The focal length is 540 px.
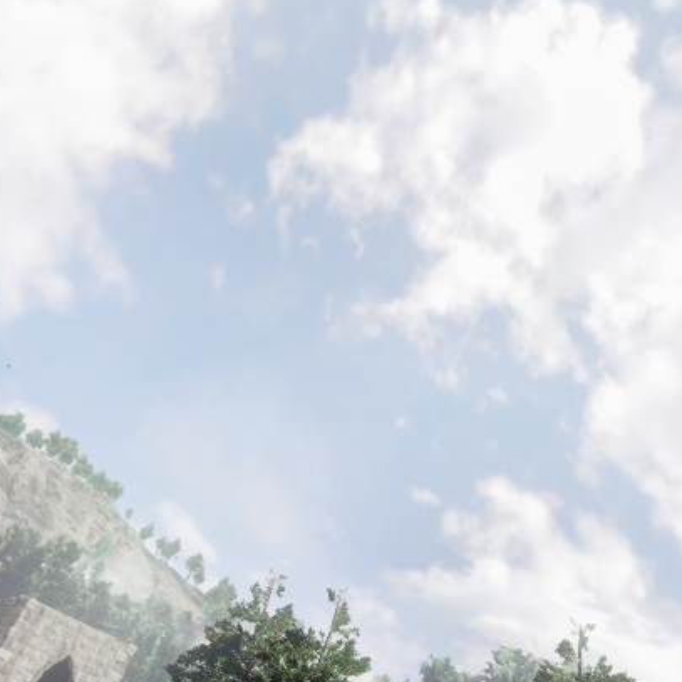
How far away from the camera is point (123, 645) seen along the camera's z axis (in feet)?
82.0

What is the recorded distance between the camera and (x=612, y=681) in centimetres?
1708

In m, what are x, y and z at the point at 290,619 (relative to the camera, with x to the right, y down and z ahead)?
(-2.07, 11.10, 20.35)

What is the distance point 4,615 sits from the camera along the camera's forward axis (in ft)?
76.5

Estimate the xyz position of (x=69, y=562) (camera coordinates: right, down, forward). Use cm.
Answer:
(-2938, 2420, 5452)

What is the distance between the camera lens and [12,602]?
23736 millimetres

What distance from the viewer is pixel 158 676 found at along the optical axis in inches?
2461

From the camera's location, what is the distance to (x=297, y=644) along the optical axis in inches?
474

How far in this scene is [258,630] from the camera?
19.5m

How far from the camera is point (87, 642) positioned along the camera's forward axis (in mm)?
23904

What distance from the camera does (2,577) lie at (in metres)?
51.5

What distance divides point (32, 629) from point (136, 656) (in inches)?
1714

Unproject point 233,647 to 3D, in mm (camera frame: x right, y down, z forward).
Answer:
(-3936, 11184, 18443)
